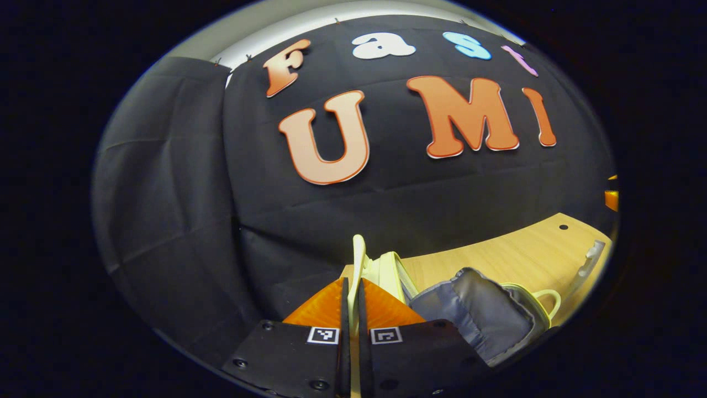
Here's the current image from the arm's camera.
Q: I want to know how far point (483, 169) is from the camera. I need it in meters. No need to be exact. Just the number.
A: 0.50
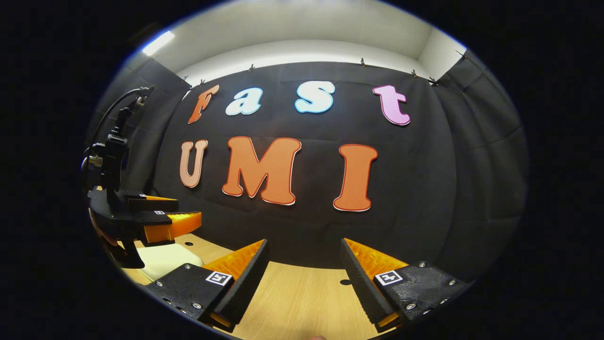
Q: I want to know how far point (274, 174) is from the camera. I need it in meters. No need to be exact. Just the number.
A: 0.60
